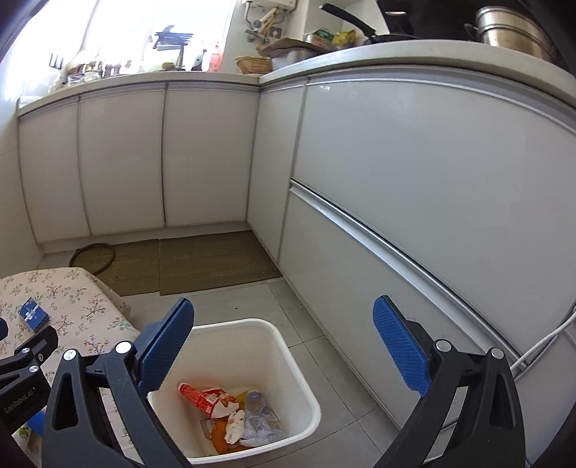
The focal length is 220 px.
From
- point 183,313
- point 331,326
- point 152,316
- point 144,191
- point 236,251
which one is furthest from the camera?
point 236,251

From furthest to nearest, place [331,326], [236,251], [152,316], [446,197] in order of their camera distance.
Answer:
[236,251]
[152,316]
[331,326]
[446,197]

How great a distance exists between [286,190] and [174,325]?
661mm

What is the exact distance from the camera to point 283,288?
852 millimetres

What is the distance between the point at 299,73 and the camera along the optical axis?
54.6 cm

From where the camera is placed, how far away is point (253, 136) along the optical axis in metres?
0.93

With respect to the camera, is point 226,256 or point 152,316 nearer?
point 152,316

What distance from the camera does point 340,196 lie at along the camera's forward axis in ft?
1.61

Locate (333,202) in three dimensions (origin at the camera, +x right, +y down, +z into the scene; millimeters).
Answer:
(106, -73, 509)

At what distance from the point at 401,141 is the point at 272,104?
0.60 metres

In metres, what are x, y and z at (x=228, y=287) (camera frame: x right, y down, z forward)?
(-0.227, 0.201, 0.811)

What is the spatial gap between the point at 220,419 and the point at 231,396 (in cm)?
7.3

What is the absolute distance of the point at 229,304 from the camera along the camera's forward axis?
0.73 meters

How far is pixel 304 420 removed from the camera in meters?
0.25

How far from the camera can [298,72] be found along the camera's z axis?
0.54 meters

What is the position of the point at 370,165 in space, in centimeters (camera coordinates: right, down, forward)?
(16.0, -13.3, 39.9)

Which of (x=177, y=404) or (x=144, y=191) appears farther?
(x=144, y=191)

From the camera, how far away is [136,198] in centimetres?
81.3

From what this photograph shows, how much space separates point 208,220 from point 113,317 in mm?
772

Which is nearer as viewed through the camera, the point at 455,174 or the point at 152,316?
the point at 455,174

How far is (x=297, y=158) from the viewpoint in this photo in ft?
2.08

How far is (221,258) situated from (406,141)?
2.785ft

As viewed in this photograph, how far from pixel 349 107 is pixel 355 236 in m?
0.28
